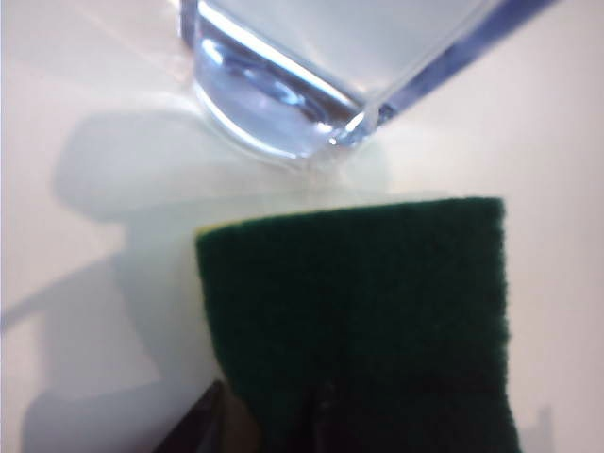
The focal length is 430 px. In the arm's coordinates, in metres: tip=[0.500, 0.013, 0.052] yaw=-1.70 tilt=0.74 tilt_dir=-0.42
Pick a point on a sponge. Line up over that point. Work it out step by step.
Sponge: pixel (376, 301)
Spot straight below the gripper: (261, 391)
Error right in the picture ~ 0.029 m
Error up in the picture ~ 0.022 m
Picture right, in the arm's axes = (cos(yaw), sin(yaw)) = (cos(-1.70), sin(-1.70)) = (-0.129, -0.992)
Picture up, in the arm's axes = (-sin(yaw), cos(yaw)) = (0.992, -0.129)
Move = error right * picture right + error up * picture up = 0.029 * (-0.129, -0.992) + 0.022 * (0.992, -0.129) = (0.018, -0.032) m
Target = tip + move = (0.500, 0.013) + (0.018, -0.032) = (0.518, -0.019) m
Distance to move = sqrt(0.018**2 + (-0.032)**2) = 0.037 m
Lined up to begin with (within 0.02 m)? 0.037 >= 0.02, so no
